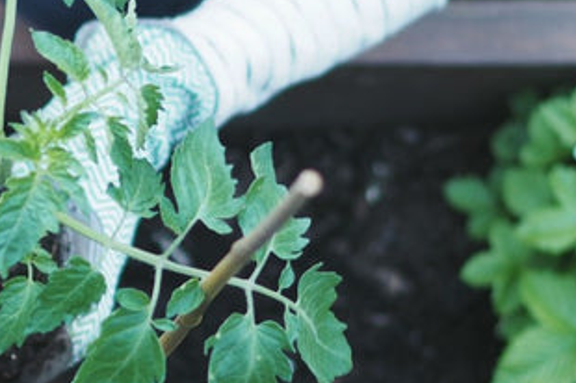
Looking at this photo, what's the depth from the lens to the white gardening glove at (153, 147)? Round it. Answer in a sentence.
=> The white gardening glove at (153, 147) sits about 1.2 m away.
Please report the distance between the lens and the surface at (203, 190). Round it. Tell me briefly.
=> About 1.1 m from the camera.
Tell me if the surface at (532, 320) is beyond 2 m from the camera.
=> no
